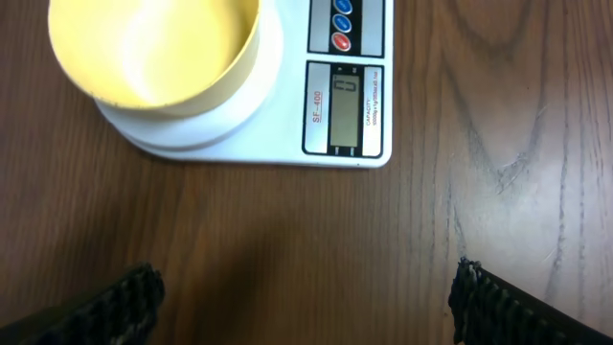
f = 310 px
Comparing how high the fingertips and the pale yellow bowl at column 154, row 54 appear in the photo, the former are lower.
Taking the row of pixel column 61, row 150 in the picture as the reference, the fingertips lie below it.
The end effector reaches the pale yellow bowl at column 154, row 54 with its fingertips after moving 4 inches to the left, 2 inches up and 6 inches forward.
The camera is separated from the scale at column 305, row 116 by 9 inches.
